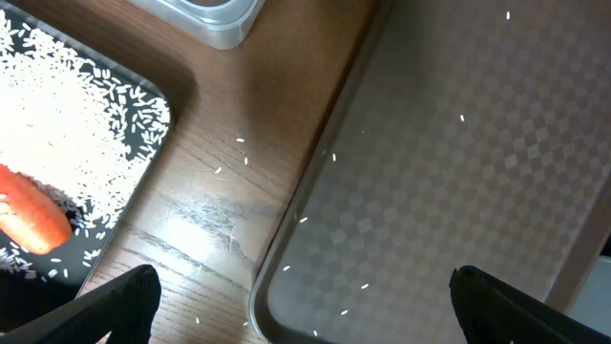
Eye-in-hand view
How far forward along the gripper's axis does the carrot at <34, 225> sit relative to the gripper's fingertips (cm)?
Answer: About 9.8 centimetres
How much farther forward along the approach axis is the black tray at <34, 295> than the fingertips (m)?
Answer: About 0.093 metres
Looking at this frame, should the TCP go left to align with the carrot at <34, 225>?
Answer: Yes
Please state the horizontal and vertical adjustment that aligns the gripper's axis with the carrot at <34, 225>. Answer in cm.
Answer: Left: 18.2 centimetres; down: 5.0 centimetres
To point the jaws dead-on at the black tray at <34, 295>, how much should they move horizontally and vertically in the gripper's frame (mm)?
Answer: Left: 201 millimetres; down: 110 millimetres
